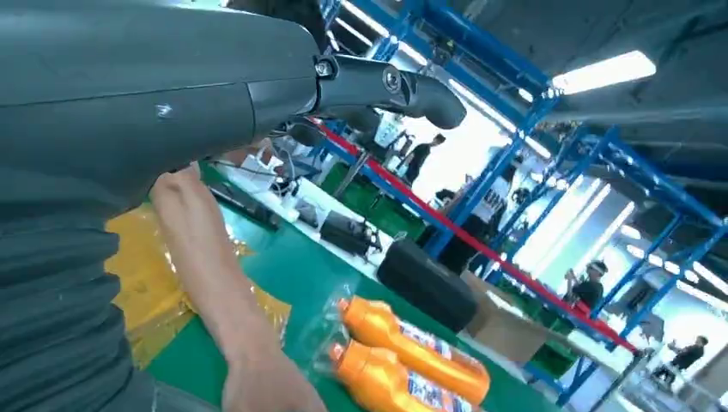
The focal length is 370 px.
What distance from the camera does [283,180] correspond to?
98.2 cm

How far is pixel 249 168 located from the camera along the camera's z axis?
934 millimetres

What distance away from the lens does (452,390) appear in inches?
22.53

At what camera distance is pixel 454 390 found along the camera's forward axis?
0.573m

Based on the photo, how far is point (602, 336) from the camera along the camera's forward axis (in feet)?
10.045

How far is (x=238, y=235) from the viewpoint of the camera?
0.707 meters

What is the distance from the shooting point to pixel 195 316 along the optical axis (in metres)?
0.432
